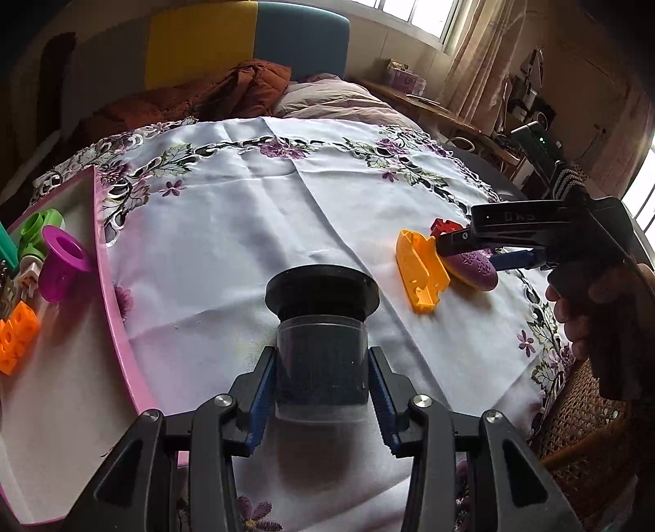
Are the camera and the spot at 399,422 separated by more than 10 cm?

No

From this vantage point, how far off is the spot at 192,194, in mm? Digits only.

200

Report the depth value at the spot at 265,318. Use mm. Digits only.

148

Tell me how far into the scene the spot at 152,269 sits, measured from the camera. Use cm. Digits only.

14.9

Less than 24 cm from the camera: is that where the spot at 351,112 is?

No

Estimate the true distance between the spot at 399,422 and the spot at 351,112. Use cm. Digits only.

63.1

